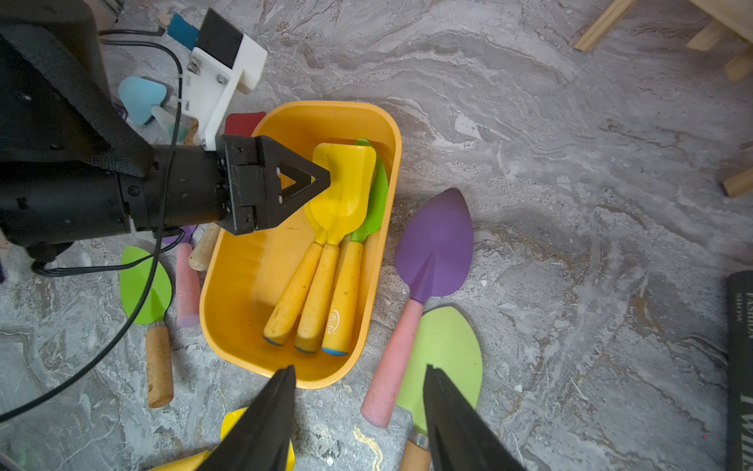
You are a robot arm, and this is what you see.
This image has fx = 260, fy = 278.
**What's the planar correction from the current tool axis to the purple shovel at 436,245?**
The in-plane displacement from the gripper axis to the purple shovel at 436,245 amounts to 7.4 cm to the right and 4.3 cm down.

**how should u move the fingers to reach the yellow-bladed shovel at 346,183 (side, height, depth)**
You'd move 1.9 cm to the left, 0.4 cm up and 21.6 cm forward.

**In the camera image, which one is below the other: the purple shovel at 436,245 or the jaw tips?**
In the camera image, the jaw tips are below the purple shovel at 436,245.

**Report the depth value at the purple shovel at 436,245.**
It's 26.9 cm away.

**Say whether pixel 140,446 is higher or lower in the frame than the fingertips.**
In the frame, pixel 140,446 appears lower than the fingertips.

